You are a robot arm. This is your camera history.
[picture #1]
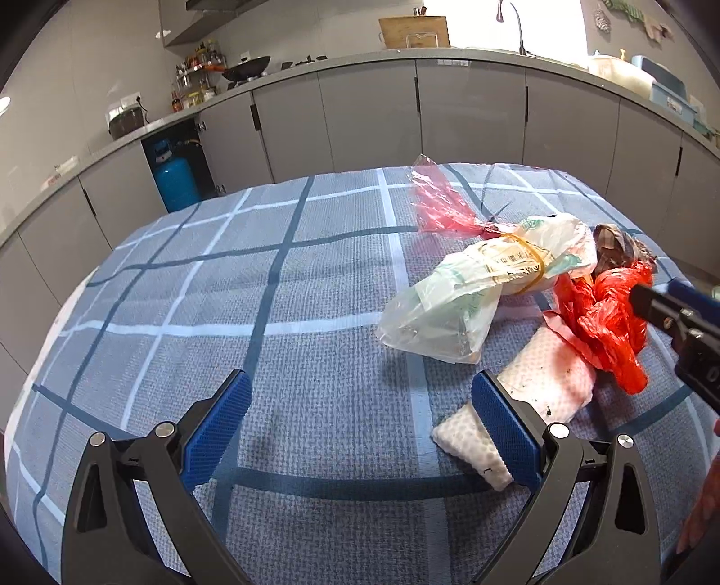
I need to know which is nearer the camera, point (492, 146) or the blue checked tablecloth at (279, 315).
The blue checked tablecloth at (279, 315).
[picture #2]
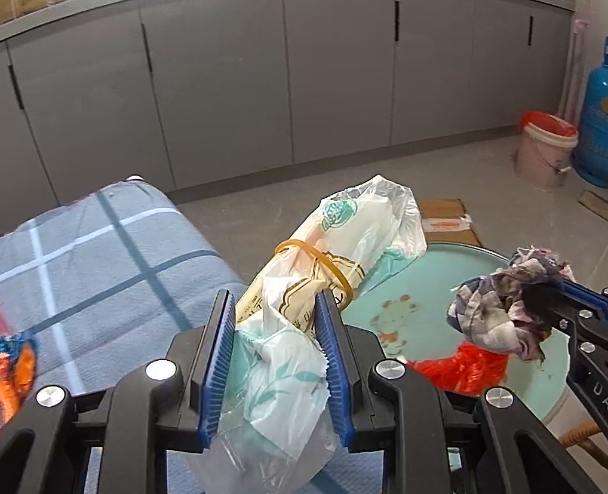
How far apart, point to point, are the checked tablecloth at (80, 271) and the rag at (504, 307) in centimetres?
37.1 cm.
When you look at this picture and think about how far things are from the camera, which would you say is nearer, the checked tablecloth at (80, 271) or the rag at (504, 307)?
The rag.
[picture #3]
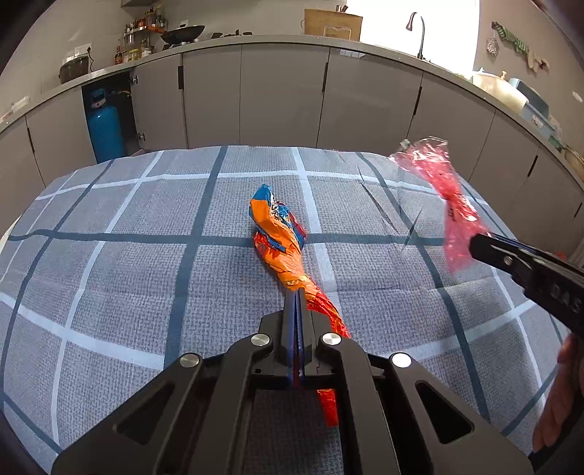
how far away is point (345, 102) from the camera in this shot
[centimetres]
86.8 cm.
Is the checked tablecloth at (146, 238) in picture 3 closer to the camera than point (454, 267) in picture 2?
Yep.
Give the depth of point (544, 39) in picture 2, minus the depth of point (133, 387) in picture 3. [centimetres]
122.0 cm.
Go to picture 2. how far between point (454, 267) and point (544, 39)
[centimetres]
172.6 cm.
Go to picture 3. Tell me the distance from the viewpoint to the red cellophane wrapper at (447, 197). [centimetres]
15.0 cm.
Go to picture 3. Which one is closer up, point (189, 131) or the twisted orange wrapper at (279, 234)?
The twisted orange wrapper at (279, 234).
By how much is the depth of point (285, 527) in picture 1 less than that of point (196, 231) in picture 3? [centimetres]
9.2 cm.
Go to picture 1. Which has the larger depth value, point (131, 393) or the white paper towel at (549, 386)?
Point (131, 393).
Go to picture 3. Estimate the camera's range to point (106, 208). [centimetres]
19.5 cm.
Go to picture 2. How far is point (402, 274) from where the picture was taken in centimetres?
36.9 cm.
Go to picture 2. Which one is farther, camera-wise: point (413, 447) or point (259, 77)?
Point (259, 77).
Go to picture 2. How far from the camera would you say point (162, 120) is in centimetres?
102.7 cm.
